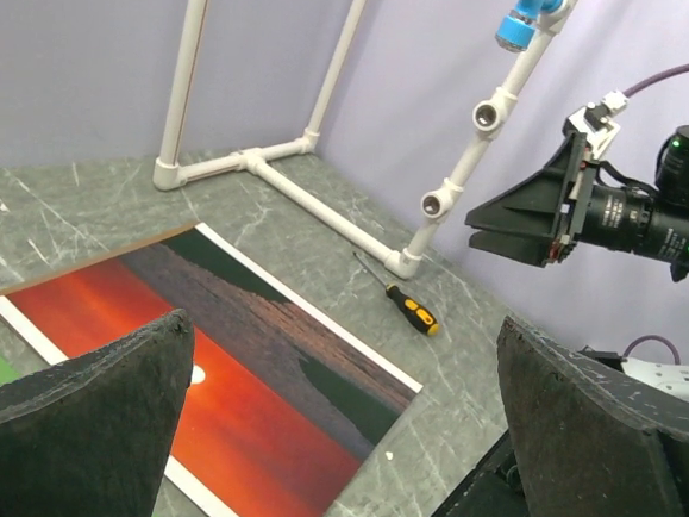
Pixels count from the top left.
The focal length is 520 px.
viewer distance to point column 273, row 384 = 57.9 centimetres
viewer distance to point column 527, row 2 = 52.9 centimetres
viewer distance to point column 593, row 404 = 8.3 centimetres
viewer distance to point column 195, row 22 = 67.1 centimetres
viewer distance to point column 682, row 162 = 41.4 centimetres
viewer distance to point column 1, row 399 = 8.5 centimetres
